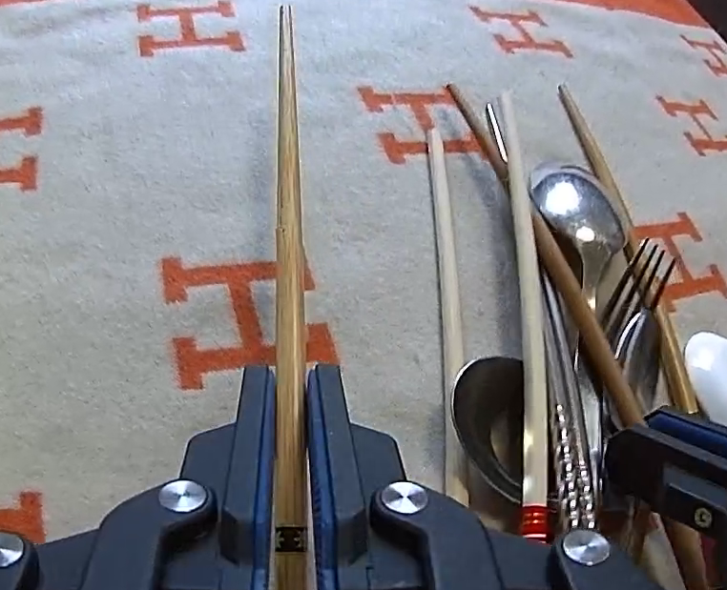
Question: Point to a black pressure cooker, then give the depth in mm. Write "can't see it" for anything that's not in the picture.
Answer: can't see it

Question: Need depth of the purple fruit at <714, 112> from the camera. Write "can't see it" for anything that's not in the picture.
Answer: can't see it

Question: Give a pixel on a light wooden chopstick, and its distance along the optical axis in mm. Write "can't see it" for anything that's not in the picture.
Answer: <288, 201>, 151 mm

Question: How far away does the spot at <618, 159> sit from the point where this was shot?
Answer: 245 mm

